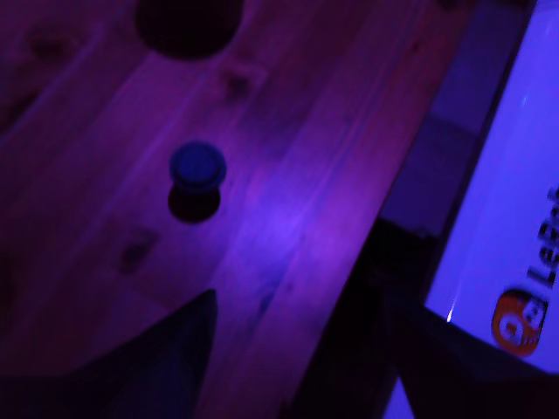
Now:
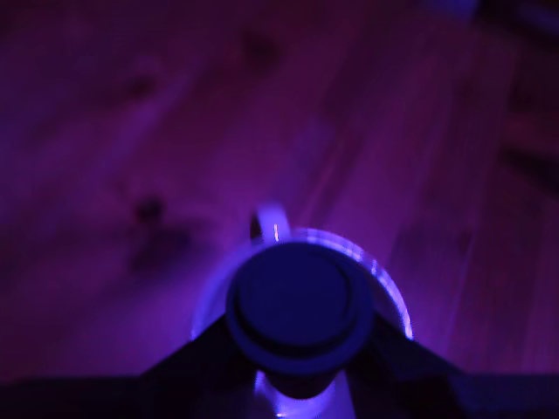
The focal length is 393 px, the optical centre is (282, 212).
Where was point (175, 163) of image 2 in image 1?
out of view
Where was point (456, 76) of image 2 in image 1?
out of view
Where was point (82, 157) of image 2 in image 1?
out of view
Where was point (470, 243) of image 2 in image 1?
out of view
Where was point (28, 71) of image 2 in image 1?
out of view
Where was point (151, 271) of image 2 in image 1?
out of view
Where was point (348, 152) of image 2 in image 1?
out of view
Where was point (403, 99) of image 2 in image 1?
out of view
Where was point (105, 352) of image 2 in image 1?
out of view
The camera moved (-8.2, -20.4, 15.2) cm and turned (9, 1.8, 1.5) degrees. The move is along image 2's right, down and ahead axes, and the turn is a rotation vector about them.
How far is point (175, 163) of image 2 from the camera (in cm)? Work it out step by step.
Match in image 1: out of view, so can't triangulate
Depth by eye: about 26.8 cm
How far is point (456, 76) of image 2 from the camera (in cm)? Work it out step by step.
Match in image 1: out of view, so can't triangulate
Depth by eye: about 34.7 cm
